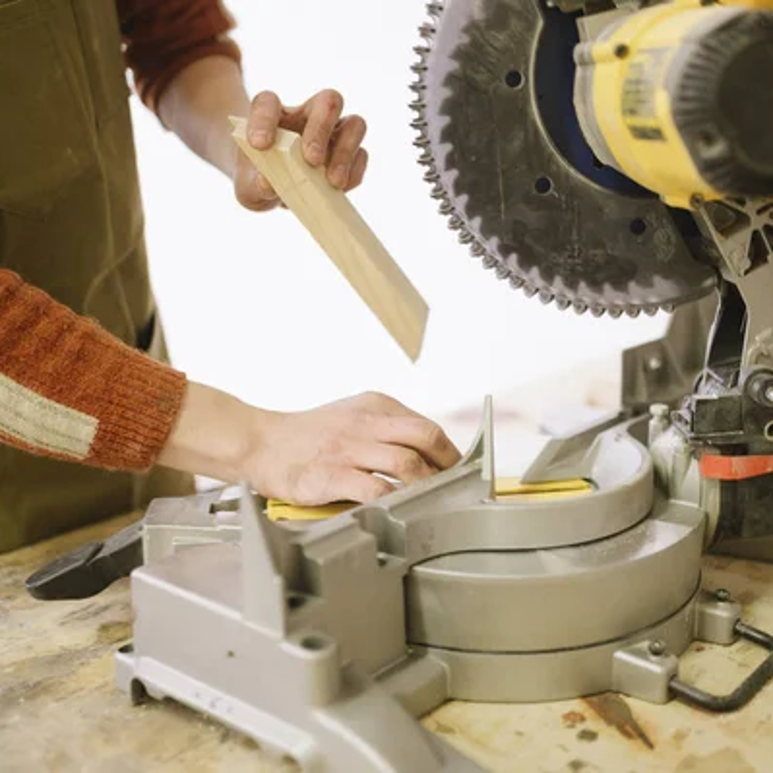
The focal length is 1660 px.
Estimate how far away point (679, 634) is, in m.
1.003
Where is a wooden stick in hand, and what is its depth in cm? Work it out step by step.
Location: (341, 237)
Edge pixels: (243, 119), (423, 338)
Apparent size = √((423 − 243)² + (338 − 119)²) = 283 px
Real size ≈ 18.0 cm
Depth = focal length × real size / apparent size = 1660 × 18.0 / 283 = 105.6 cm
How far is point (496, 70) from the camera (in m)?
0.991
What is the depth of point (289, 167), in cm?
105.3
